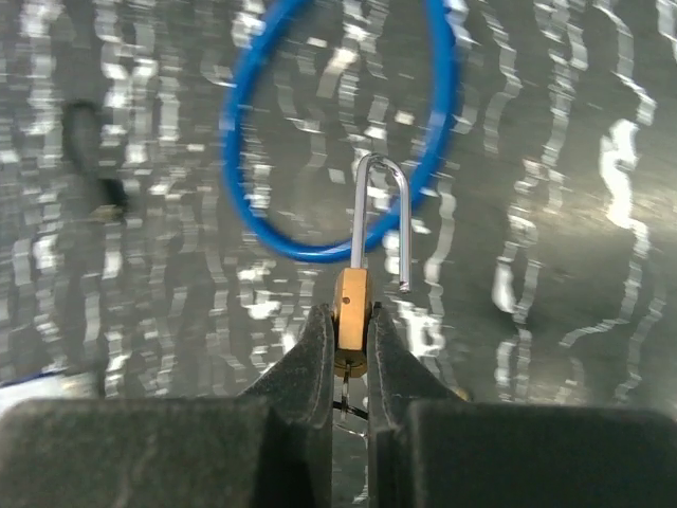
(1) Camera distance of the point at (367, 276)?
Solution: Depth: 13.7 cm.
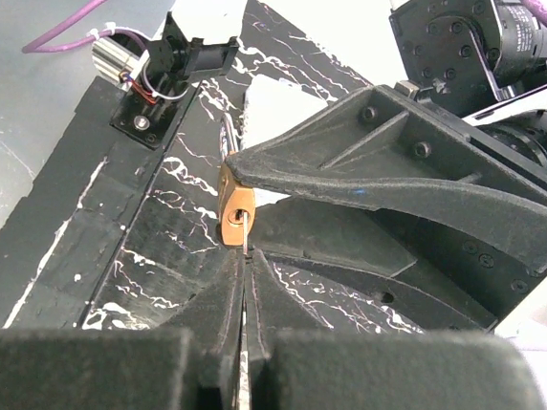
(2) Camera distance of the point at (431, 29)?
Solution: Depth: 22.6 cm.
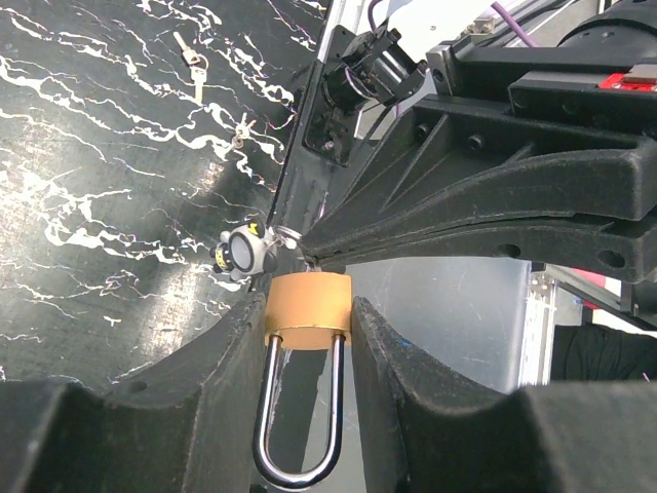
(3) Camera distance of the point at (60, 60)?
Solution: Depth: 43.8 cm.
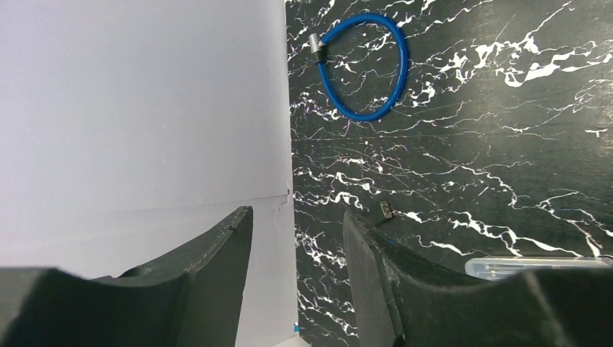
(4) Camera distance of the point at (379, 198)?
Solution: Depth: 55.2 cm.
